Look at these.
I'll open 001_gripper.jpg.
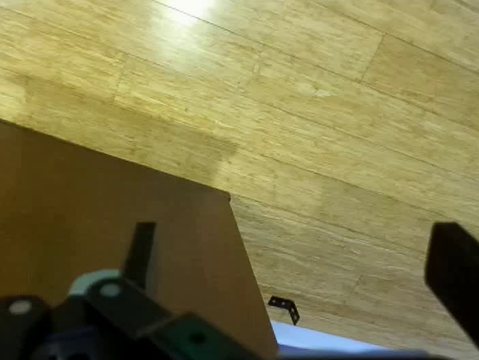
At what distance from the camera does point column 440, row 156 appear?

In this image, the depth of point column 440, row 156 is roughly 1.57 m.

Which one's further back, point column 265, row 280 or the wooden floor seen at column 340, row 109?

Seen from the camera, of point column 265, row 280 and the wooden floor seen at column 340, row 109 the further one is point column 265, row 280.

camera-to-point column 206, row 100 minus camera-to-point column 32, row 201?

Subtracting the depth of point column 32, row 201 from that of point column 206, row 100 gives 0.37 m.

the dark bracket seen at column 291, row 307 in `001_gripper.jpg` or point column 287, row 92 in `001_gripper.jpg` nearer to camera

Of the dark bracket seen at column 291, row 307 in `001_gripper.jpg` and point column 287, row 92 in `001_gripper.jpg`, the lower depth value goes to point column 287, row 92 in `001_gripper.jpg`.

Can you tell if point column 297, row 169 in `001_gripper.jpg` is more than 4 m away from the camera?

No.

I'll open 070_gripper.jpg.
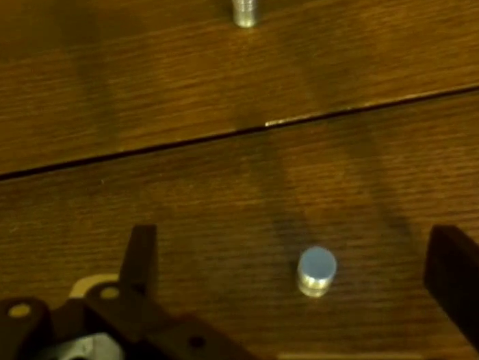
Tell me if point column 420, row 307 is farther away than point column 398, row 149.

No.

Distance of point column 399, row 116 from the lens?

In this image, the depth of point column 399, row 116 is roughly 0.22 m.

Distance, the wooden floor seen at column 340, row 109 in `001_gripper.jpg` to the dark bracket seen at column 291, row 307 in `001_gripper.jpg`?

Straight-line distance, the wooden floor seen at column 340, row 109 in `001_gripper.jpg` to the dark bracket seen at column 291, row 307 in `001_gripper.jpg`: 0.71 m.

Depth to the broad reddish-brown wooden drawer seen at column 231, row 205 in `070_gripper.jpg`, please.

Seen from the camera, the broad reddish-brown wooden drawer seen at column 231, row 205 in `070_gripper.jpg` lies at a depth of 0.20 m.

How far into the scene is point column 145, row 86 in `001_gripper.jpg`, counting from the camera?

In camera coordinates, point column 145, row 86 in `001_gripper.jpg` has a depth of 1.29 m.

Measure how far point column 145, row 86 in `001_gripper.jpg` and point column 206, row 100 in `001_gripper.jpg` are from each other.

The actual distance between point column 145, row 86 in `001_gripper.jpg` and point column 206, row 100 in `001_gripper.jpg` is close to 0.17 m.

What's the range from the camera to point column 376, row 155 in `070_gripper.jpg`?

The camera sees point column 376, row 155 in `070_gripper.jpg` at a depth of 0.21 m.

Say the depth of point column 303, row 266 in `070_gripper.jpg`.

Point column 303, row 266 in `070_gripper.jpg` has a depth from the camera of 0.18 m.

